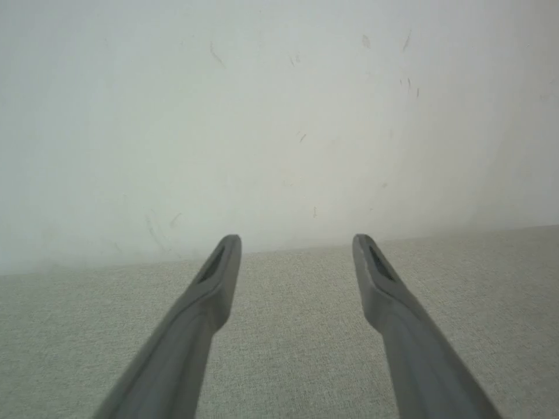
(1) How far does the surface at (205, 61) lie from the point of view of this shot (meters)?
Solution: Roughly 0.379m.
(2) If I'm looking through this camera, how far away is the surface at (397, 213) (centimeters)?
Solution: I'd say 52.9cm.
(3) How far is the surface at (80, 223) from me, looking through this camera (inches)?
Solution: About 18.1in.
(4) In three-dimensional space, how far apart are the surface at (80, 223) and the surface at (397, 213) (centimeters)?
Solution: Approximately 52.9cm.
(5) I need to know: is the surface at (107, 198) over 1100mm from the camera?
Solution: No
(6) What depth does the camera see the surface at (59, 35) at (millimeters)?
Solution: It's about 348mm away.
